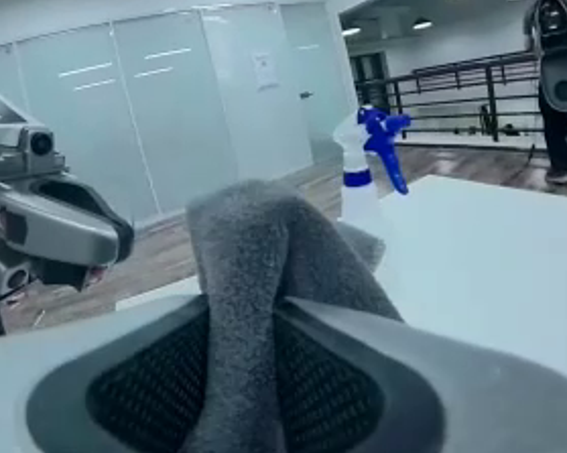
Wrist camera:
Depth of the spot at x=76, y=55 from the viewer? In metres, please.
2.37 m.
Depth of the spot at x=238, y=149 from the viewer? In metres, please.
3.53 m.
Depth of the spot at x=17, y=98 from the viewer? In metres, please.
2.20 m.
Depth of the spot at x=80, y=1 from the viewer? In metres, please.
2.21 m.
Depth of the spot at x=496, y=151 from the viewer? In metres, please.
2.94 m.
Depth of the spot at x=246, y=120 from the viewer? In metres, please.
3.49 m.
